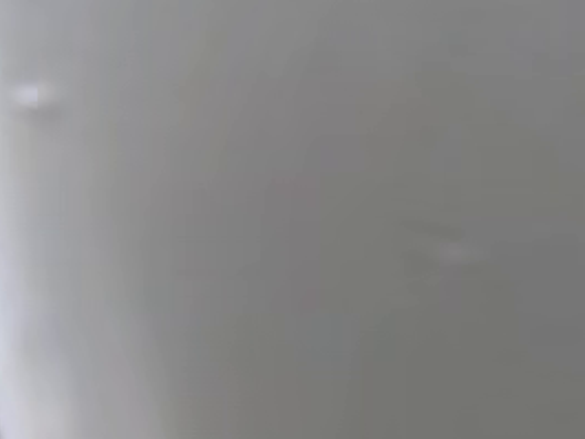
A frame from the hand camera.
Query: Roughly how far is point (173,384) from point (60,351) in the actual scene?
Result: 0.008m or so.
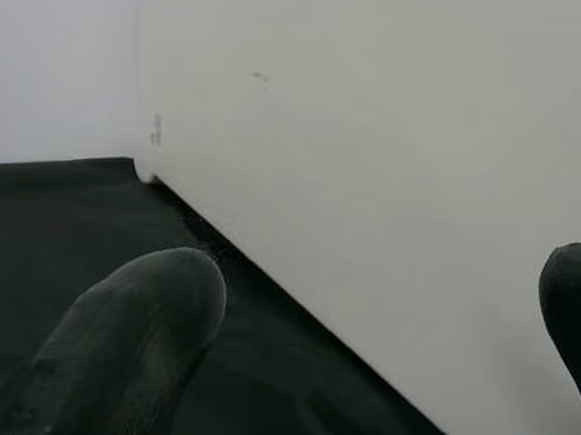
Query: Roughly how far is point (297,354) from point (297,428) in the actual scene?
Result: 0.054m or so.
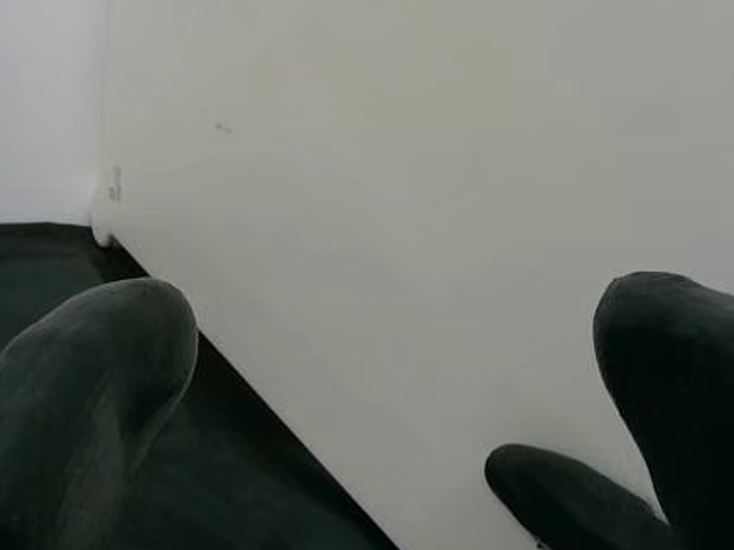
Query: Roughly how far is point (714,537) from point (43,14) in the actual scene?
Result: 0.543m or so.
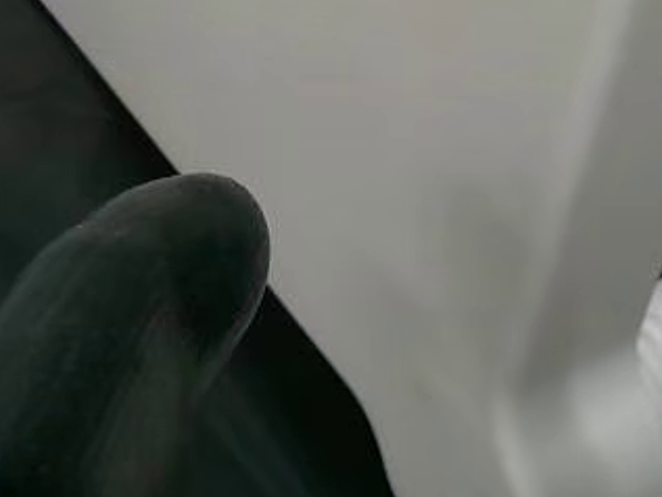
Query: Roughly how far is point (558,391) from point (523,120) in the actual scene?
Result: 0.063m or so.
